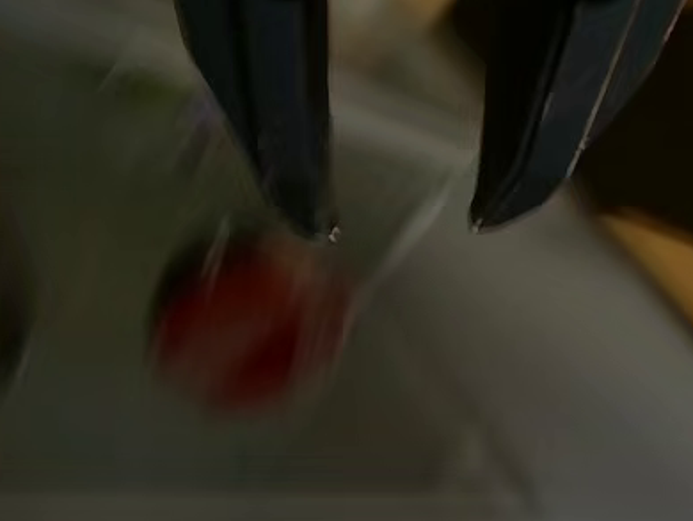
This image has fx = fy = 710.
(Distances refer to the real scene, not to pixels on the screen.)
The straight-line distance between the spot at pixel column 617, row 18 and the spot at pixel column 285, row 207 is 4.8 centimeters.
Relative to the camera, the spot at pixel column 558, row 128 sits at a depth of 8.3 centimeters.
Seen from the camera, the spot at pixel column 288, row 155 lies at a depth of 8.9 centimeters.
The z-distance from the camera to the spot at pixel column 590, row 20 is 7.1 centimeters.
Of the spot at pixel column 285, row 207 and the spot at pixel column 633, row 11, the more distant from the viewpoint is the spot at pixel column 285, row 207.
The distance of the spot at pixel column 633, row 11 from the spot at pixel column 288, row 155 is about 4.1 centimeters.
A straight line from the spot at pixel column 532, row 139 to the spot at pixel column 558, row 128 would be 0.3 centimeters long.
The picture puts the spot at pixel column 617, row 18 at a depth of 7.1 centimeters.
